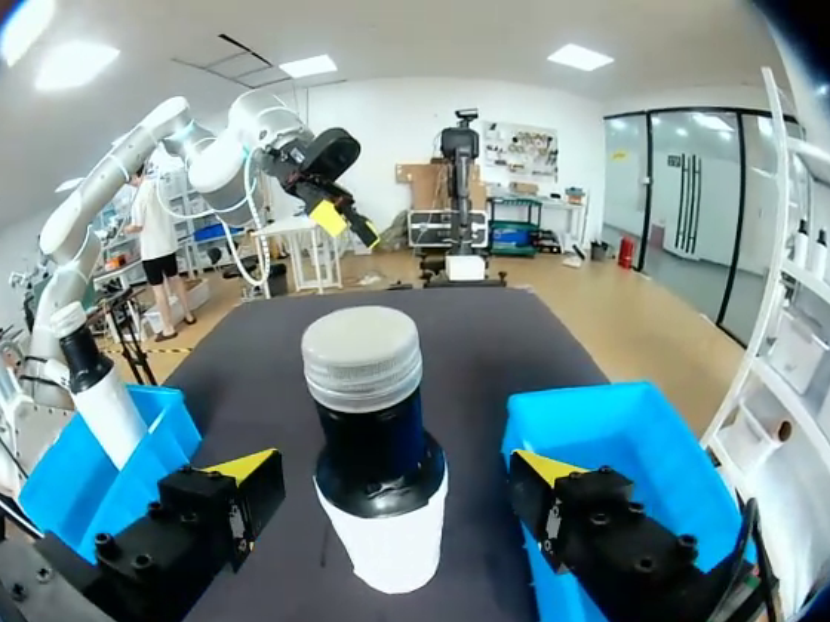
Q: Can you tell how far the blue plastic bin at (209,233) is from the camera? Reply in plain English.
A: Roughly 3392 mm.
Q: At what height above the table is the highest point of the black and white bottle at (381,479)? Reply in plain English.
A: It reaches 196 mm.
